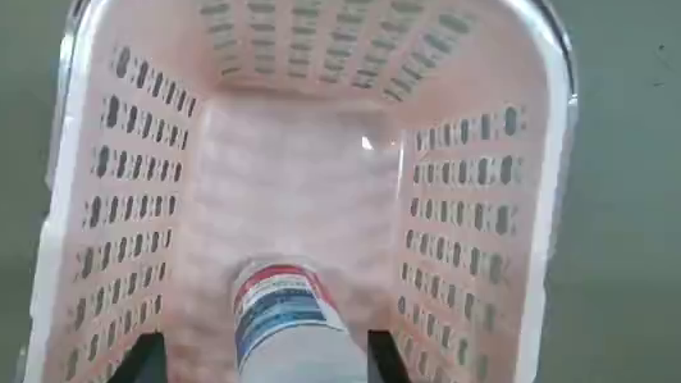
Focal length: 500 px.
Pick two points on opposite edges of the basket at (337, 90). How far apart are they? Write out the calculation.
Physical span: about 19.3 cm
Edge pixels: (49, 171), (552, 231)
Apparent span = sqrt((552 - 49)^2 + (231 - 171)^2) = 507 px
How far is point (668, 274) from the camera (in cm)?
36.4
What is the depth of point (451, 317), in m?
0.26
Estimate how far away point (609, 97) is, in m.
0.37
